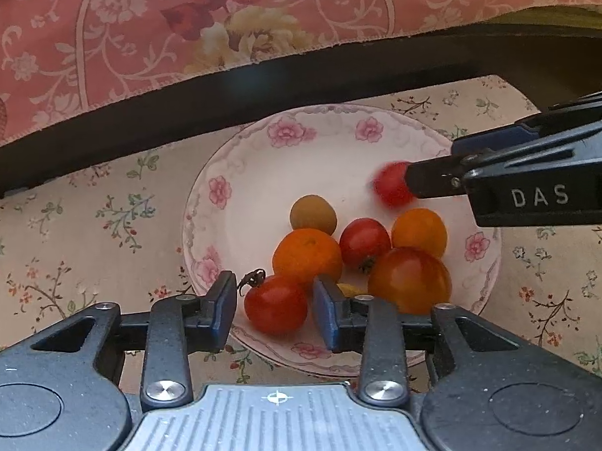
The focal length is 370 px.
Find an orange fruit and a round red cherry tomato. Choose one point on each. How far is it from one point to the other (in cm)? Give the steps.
Orange fruit: at (306, 253), depth: about 18.2 cm
Round red cherry tomato: at (365, 240), depth: about 19.1 cm
Offset in the image plane: about 3.2 cm
Depth offset = 19.1 - 18.2 = 0.9 cm
Straight-line distance = sqrt(offset in the image plane^2 + depth offset^2) = sqrt(3.2^2 + 0.9^2) = 3.3 cm
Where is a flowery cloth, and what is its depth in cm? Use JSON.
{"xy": [25, 259], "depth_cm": 22.6}
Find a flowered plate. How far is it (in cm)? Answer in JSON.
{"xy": [326, 150], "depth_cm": 25.7}
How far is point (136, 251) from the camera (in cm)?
22.9
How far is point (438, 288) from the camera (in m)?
0.154
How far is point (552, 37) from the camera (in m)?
0.317
